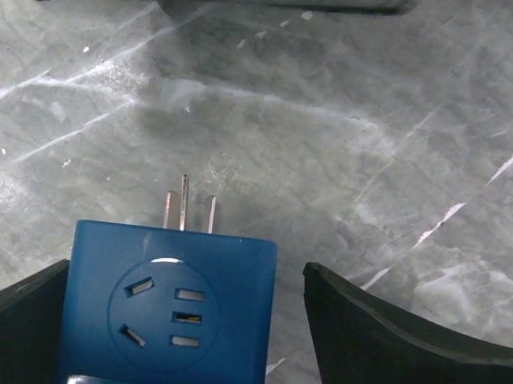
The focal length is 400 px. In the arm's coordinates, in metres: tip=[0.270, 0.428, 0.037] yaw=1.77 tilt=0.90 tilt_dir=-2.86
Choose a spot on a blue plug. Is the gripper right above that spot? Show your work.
Blue plug: at (166, 324)
Where the gripper would land: (189, 270)
Gap right in the picture ≈ 0.000 m
Gap up in the picture ≈ -0.011 m
Picture right, in the arm's axes = (cos(yaw), sin(yaw)) = (cos(1.77), sin(1.77)) = (-0.198, 0.980)
Picture up, in the arm's axes = (-sin(yaw), cos(yaw)) = (-0.980, -0.198)
Move = gap right * picture right + gap up * picture up = 0.000 * (-0.198, 0.980) + (-0.011) * (-0.980, -0.198) = (0.011, 0.002) m
New position = tip + move = (0.270, 0.428) + (0.011, 0.002) = (0.281, 0.430) m
Length of the move = sqrt(0.011^2 + 0.002^2) = 0.011 m
Lined up (within 0.02 m)? 0.011 < 0.02, so yes
